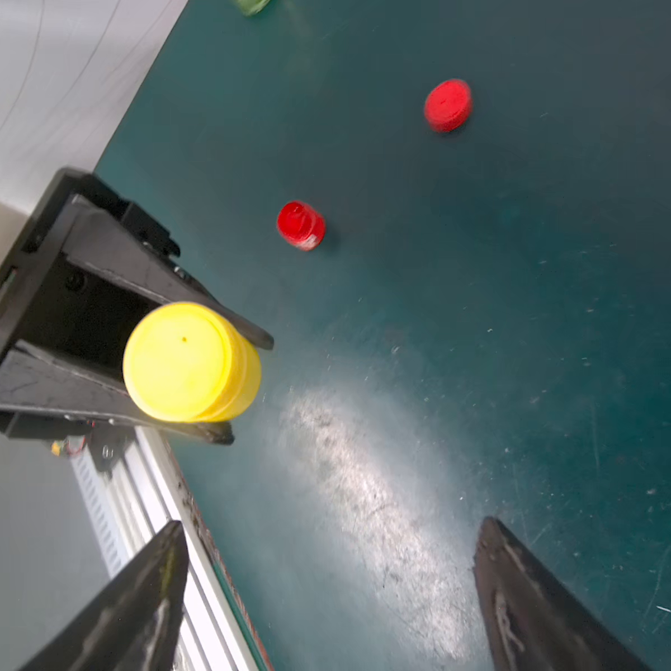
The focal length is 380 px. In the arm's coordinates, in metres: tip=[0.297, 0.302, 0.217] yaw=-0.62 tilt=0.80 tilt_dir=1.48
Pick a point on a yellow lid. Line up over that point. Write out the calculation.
Yellow lid: pixel (181, 348)
Going straight down, the gripper lands at: (457, 459)
Error right in the picture: about -0.040 m
Error up in the picture: about 0.047 m
Picture right, in the arm's axes = (cos(yaw), sin(yaw)) = (cos(-0.62), sin(-0.62)) = (0.814, -0.581)
Picture up, in the arm's axes = (-sin(yaw), cos(yaw)) = (0.581, 0.814)
Move = error right * picture right + error up * picture up = -0.040 * (0.814, -0.581) + 0.047 * (0.581, 0.814) = (-0.005, 0.061) m
New position = tip + move = (0.297, 0.302) + (-0.005, 0.061) = (0.292, 0.363) m
Length of the move = sqrt((-0.005)^2 + 0.061^2) = 0.061 m
Already lined up (within 0.02 m)? 0.061 >= 0.02, so no
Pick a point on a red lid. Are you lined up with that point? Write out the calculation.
Red lid: pixel (449, 103)
Going straight down, the gripper lands at: (457, 459)
Error right in the picture: about 0.013 m, after correcting for the viewing angle (in raw pixels, the point is left of the landing spot)
Error up in the picture: about 0.257 m
Picture right, in the arm's axes = (cos(yaw), sin(yaw)) = (cos(-0.62), sin(-0.62)) = (0.814, -0.581)
Picture up, in the arm's axes = (-sin(yaw), cos(yaw)) = (0.581, 0.814)
Move = error right * picture right + error up * picture up = 0.013 * (0.814, -0.581) + 0.257 * (0.581, 0.814) = (0.160, 0.202) m
New position = tip + move = (0.297, 0.302) + (0.160, 0.202) = (0.457, 0.504) m
Length of the move = sqrt(0.160^2 + 0.202^2) = 0.258 m
Lined up (within 0.02 m)? 0.258 >= 0.02, so no
